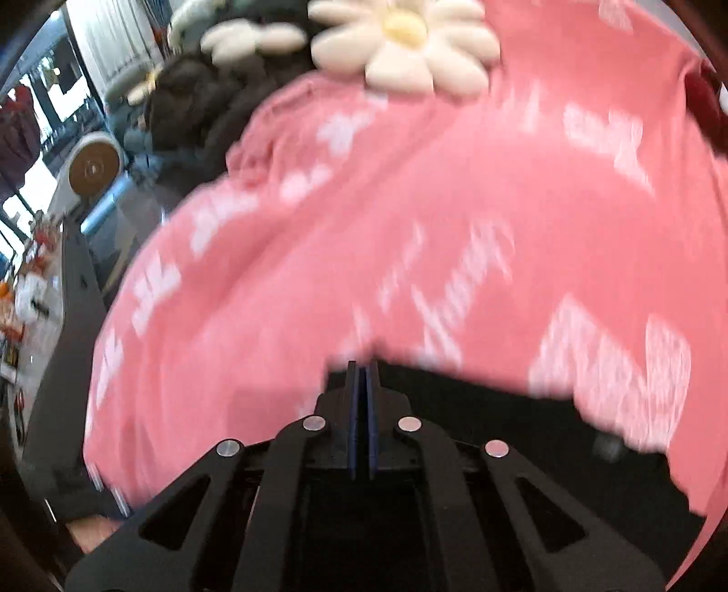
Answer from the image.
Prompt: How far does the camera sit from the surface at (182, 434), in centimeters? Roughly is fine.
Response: 19 cm

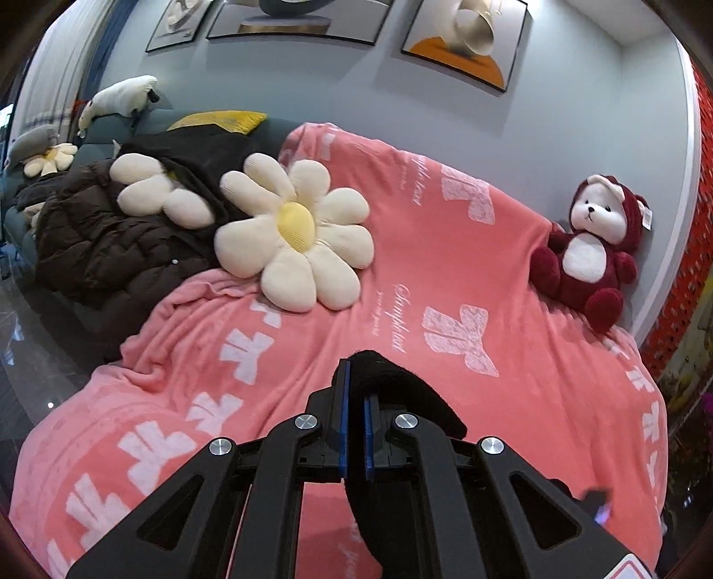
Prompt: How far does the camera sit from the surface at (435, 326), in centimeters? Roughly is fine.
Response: 74 cm

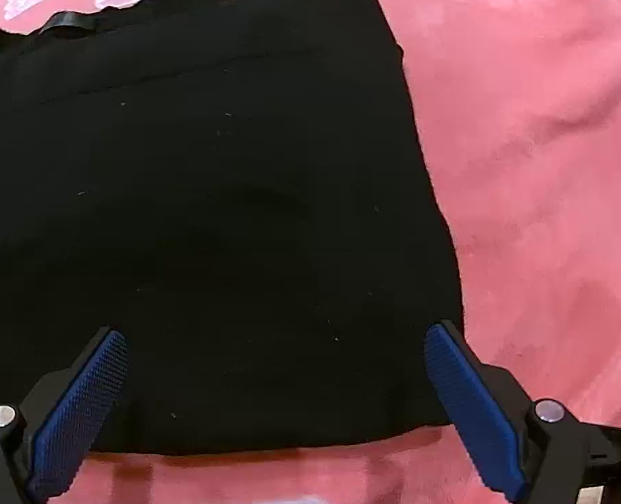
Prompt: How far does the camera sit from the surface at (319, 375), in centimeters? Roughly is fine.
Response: 15 cm

